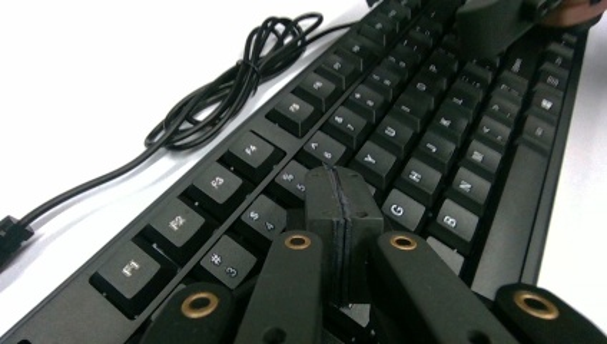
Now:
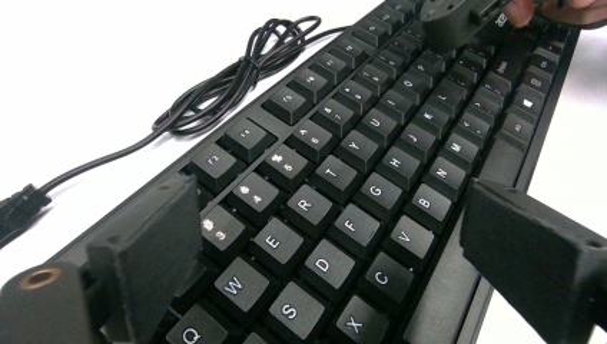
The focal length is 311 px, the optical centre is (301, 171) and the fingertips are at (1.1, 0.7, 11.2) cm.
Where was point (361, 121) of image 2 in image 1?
[375, 130]
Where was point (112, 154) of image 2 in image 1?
[102, 176]
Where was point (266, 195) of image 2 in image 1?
[278, 221]
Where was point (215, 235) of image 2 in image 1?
[225, 272]
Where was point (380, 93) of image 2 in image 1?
[392, 98]
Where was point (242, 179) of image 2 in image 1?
[250, 203]
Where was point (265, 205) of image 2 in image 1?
[278, 233]
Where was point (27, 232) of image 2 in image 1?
[7, 273]
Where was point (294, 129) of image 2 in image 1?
[303, 142]
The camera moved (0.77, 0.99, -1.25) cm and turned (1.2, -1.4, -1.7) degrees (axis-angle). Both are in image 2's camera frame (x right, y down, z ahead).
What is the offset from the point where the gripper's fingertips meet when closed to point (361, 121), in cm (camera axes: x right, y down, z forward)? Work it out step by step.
Match in image 1: (375, 130)
Lens distortion: small
Without the rotation = (375, 130) rotated by (-1.2, 1.4, 1.7) degrees = (384, 139)
Disparity in x = 384 - 361 = 23 px
Pixels from centre = 384 - 301 = 83 px
Depth = (focal length * move right - pixels from centre * move ahead) / disparity = (311 * 0.77 - 83 * (-1.25)) / 23 = (239.47 - (-103.75)) / 23 = 343.22 / 23 = 14.9 cm
Right of the camera = (x - centre x) * depth / focal length = (361 - 301) * 14.9 / 311 = 2.9 cm
Down from the camera = (y - centre y) * depth / focal length = (121 - 171) * 14.9 / 311 = -2.4 cm
From the fingertips = (right, down, depth) - fingertips = (2.9, -2.4, 14.9) - (1.1, 0.7, 11.2) = (1.8, -3.1, 3.7) cm
Between the fingers? no
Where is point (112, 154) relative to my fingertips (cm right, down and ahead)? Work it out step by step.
Match in image 1: (102, 176)
Lens distortion: small
Without the rotation = (102, 176) rotated by (-1.2, 1.4, 1.7) degrees = (112, 177)
Disparity in y = 177 - 154 = 23 px
Pixels from centre = 177 - 171 = 6 px
Depth = (focal length * move down - pixels from centre * move ahead) / disparity = (311 * 0.99 - 6 * (-1.25)) / 23 = (307.89 - (-7.5)) / 23 = 315.39 / 23 = 13.7 cm
Right of the camera = (x - centre x) * depth / focal length = (112 - 301) * 13.7 / 311 = -8.3 cm
Down from the camera = (y - centre y) * depth / focal length = (154 - 171) * 13.7 / 311 = -0.7 cm
From the fingertips = (right, down, depth) - fingertips = (-8.3, -0.7, 13.7) - (1.1, 0.7, 11.2) = (-9.4, -1.4, 2.5) cm
Between the fingers? no
